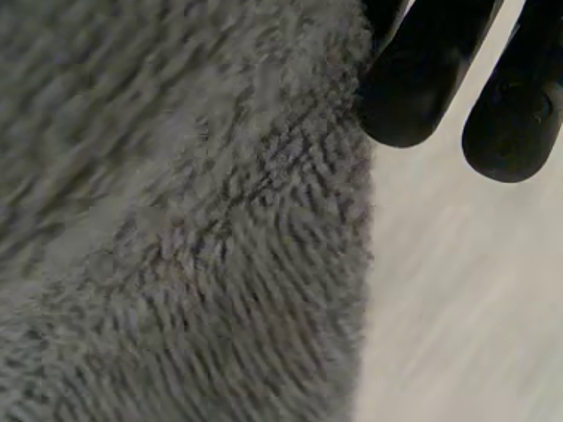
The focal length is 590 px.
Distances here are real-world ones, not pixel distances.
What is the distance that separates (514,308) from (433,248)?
0.319ft

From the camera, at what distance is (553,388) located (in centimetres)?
53.9

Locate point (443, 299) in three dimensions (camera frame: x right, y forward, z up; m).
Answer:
(0.163, 0.586, -0.089)

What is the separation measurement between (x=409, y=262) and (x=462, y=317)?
7.6 centimetres

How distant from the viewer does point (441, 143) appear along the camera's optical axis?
60.4 centimetres

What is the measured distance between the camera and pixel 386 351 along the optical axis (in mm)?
602

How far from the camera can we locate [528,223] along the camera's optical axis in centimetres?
56.4

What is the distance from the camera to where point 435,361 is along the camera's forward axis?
582mm

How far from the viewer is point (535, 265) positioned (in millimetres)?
557

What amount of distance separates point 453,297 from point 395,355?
84 millimetres

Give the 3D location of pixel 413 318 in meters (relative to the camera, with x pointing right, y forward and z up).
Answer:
(0.135, 0.595, -0.109)

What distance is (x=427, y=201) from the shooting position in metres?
0.603

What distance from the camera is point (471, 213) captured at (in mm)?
585

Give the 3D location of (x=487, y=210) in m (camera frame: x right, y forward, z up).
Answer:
(0.208, 0.579, 0.001)

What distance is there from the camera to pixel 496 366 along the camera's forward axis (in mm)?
560
